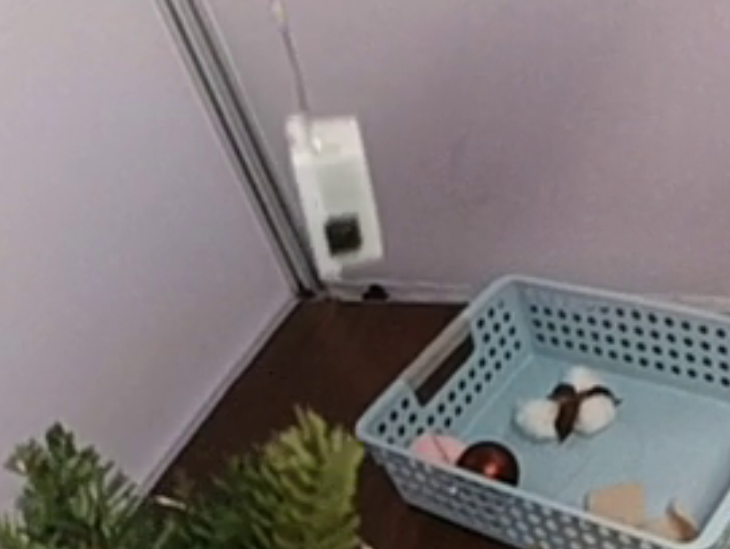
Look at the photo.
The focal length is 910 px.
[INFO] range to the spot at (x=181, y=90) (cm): 94.0
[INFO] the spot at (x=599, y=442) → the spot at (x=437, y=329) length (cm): 25.9
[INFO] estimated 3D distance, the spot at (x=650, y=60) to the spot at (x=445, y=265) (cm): 34.0
